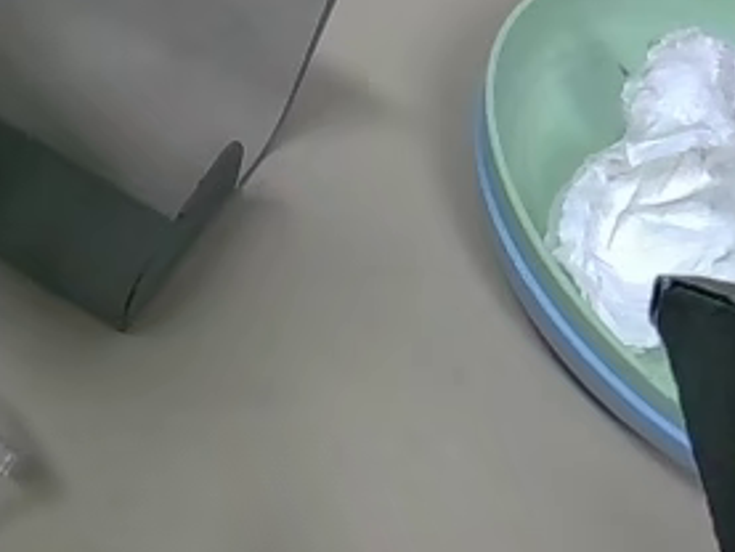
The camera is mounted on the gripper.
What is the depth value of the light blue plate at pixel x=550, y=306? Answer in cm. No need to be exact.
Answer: 26 cm
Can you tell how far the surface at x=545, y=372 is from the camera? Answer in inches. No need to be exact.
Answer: 11 in
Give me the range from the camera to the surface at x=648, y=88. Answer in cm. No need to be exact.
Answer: 30 cm
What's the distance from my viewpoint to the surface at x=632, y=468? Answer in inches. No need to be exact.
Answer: 10 in
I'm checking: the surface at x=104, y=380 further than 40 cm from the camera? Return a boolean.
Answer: False
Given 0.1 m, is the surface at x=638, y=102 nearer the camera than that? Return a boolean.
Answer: False
